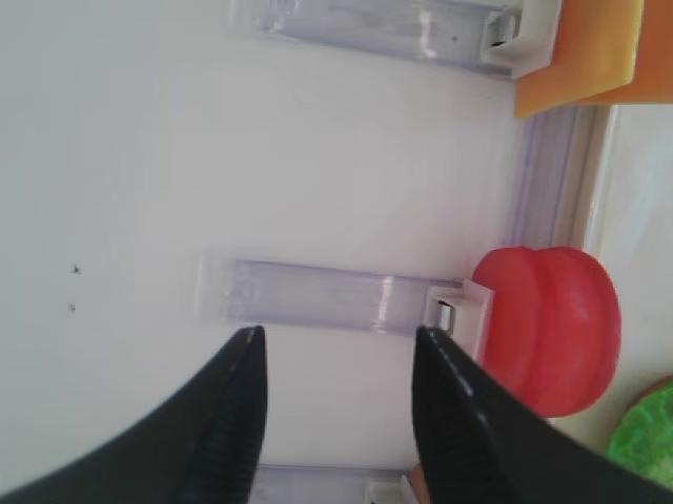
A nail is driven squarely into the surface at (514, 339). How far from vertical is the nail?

83°

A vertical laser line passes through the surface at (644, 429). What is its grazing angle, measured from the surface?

85°

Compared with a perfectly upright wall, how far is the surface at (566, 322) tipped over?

64°

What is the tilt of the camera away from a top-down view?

11°

